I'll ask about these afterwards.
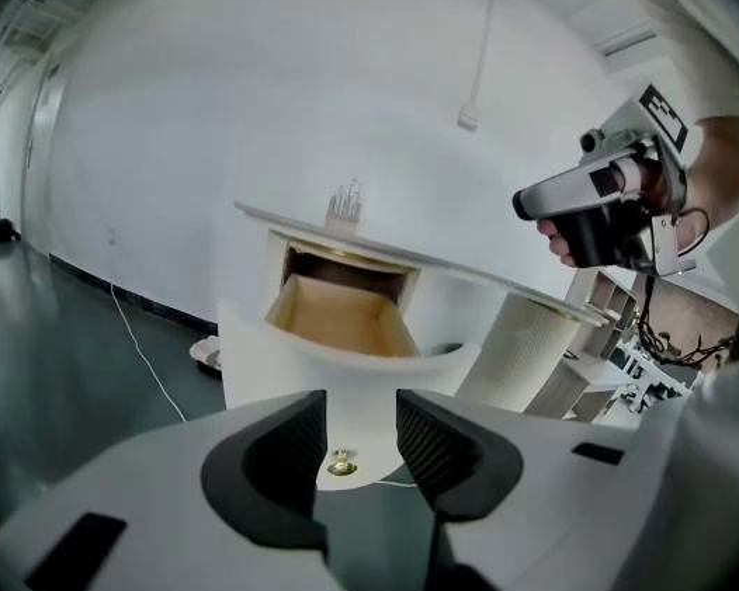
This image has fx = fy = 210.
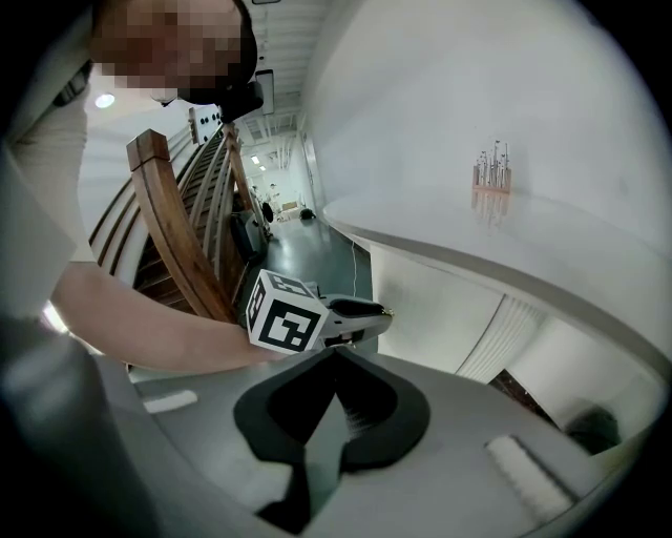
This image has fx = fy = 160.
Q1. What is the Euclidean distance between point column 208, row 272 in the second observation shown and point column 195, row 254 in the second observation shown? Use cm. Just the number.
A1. 12.9

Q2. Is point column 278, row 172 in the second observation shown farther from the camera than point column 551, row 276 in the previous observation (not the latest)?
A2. yes

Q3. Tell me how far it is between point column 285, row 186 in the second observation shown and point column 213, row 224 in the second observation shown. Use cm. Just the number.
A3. 414.7

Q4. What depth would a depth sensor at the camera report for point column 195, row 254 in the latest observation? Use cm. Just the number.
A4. 64.9

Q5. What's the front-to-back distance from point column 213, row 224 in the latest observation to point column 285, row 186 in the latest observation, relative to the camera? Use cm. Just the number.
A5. 343.9

